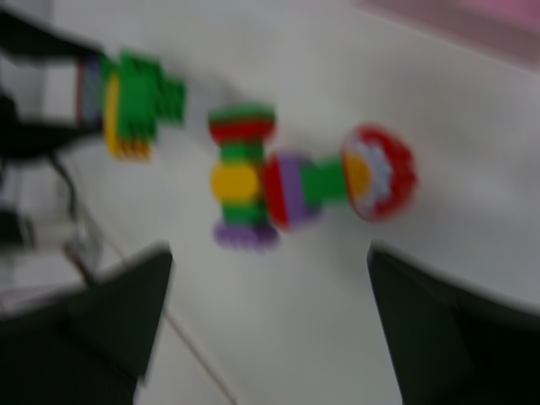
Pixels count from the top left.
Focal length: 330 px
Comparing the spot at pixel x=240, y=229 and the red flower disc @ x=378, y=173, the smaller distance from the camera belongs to the red flower disc @ x=378, y=173.
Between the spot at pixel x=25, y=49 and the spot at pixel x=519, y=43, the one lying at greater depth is the spot at pixel x=25, y=49.
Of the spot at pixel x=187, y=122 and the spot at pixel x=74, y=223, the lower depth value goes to the spot at pixel x=187, y=122.
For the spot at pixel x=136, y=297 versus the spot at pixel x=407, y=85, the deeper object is the spot at pixel x=407, y=85.
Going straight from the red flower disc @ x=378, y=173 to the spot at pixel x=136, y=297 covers 17 cm.
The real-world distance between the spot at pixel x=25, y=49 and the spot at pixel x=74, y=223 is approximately 39 cm.
